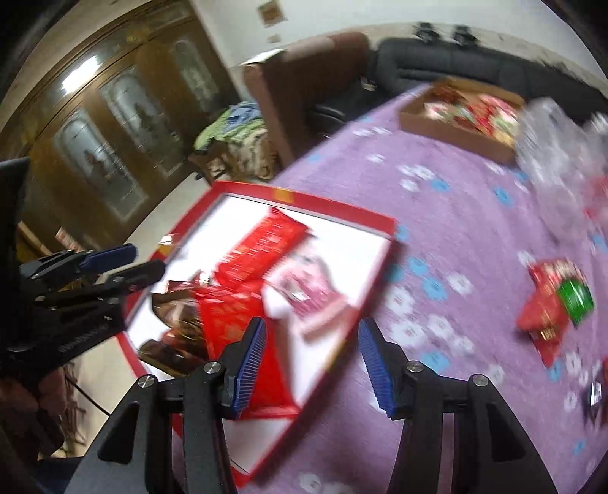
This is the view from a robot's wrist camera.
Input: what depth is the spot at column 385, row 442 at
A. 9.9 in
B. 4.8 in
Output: B
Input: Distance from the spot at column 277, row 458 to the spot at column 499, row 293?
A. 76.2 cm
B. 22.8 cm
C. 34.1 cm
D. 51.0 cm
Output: B
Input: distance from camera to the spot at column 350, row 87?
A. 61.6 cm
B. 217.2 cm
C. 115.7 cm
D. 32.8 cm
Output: C
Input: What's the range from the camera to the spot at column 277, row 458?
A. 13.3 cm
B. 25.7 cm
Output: A
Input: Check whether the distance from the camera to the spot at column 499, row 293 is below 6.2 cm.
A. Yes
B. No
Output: B
